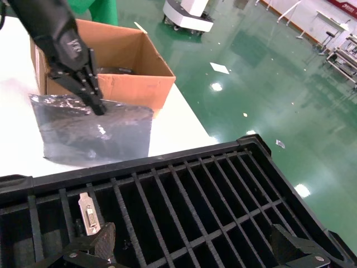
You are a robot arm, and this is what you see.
* **nearest pick (the bag at pixel (95, 134), the point at (188, 89)):** the bag at pixel (95, 134)
* **the point at (24, 254) distance from viewpoint:** 33 centimeters
* **the point at (97, 134)/the point at (304, 96) farther from lens:** the point at (304, 96)
* **distance camera to the point at (201, 104):** 215 centimeters
* **the point at (123, 236) depth value:** 36 centimeters
* **depth reading for the point at (46, 186):** 31 centimeters
